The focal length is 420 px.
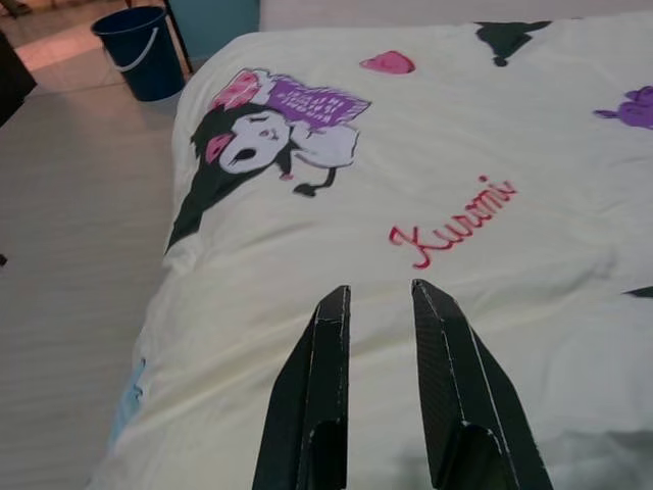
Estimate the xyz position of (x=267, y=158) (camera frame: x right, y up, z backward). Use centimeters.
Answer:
(-5.5, 7.8, -37.7)

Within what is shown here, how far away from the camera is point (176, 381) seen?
0.26 m

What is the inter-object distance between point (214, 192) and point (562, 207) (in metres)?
0.29

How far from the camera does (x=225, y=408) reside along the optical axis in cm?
23.7

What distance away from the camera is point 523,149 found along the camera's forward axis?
1.262 ft

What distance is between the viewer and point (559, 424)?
181 mm

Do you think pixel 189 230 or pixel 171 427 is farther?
pixel 189 230

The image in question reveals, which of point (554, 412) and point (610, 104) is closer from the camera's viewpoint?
point (554, 412)

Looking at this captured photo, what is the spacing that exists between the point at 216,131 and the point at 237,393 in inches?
11.32

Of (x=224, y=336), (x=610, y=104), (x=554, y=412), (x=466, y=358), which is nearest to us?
(x=466, y=358)

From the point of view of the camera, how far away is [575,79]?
0.48 m

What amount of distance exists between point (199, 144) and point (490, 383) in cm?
43.9

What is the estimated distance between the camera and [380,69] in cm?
50.0

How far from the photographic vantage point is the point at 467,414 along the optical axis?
6.9cm

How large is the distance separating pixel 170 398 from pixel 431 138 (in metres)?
0.31

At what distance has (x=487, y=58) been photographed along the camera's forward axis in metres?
0.54

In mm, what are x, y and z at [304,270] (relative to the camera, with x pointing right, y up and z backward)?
(-17, -18, -297)

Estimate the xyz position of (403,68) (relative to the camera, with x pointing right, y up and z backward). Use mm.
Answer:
(92, 216, -507)

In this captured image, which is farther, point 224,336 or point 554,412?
point 224,336

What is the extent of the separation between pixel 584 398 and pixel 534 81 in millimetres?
422

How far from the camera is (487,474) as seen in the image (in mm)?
67

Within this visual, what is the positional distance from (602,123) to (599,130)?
0.053 ft

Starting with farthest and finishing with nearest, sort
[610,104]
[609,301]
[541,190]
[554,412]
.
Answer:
[610,104] → [541,190] → [609,301] → [554,412]
